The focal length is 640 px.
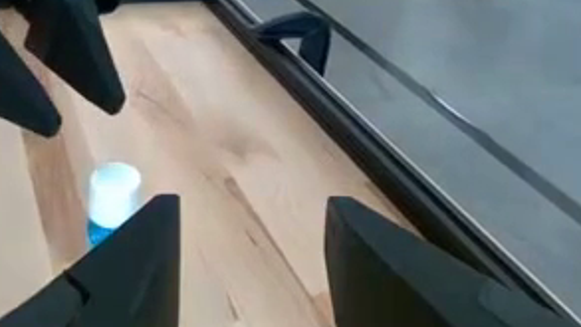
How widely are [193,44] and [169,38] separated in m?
0.026

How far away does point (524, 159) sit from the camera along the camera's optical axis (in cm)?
224.4

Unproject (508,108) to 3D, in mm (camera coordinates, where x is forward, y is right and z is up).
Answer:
(2553, 804, 215)

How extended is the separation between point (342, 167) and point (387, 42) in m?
2.491

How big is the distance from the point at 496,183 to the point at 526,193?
86 mm

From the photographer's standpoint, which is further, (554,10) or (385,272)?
(554,10)

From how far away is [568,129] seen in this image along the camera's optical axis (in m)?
2.478

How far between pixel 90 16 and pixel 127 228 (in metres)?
0.199

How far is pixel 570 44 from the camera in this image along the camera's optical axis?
3.189 meters

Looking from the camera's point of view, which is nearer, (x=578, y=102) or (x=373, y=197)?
(x=373, y=197)

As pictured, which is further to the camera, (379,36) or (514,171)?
(379,36)

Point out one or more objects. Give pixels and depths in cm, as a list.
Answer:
- white cap (114, 199): 26.9 cm

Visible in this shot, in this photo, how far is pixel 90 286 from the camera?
0.070 m

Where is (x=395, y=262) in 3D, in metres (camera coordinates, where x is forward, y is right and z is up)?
(0.083, 0.012, -0.012)

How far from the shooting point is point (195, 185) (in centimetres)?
42.8

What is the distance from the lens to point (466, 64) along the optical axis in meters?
2.832

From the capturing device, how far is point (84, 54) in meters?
0.262

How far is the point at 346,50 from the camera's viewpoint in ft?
9.025
